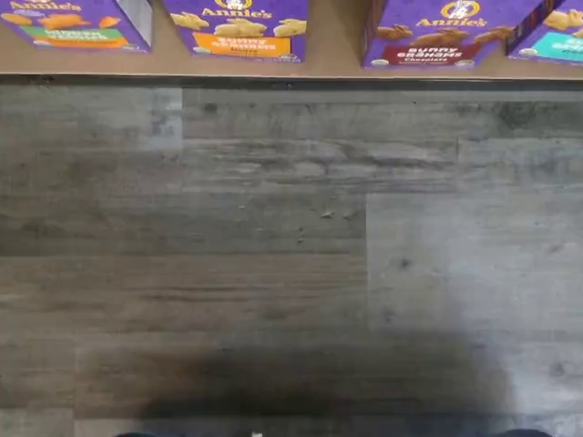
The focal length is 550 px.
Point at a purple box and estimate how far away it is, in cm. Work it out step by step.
Location: (256, 29)
Endpoints: (178, 31), (305, 31)
Apparent size = 305 − 178 = 127 px
Real size ≈ 13.5 cm
Distance = focal length × real size ÷ apparent size = 550 × 13.5 ÷ 127 = 58.5 cm
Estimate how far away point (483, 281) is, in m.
0.738
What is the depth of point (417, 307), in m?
0.735
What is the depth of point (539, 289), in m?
0.739
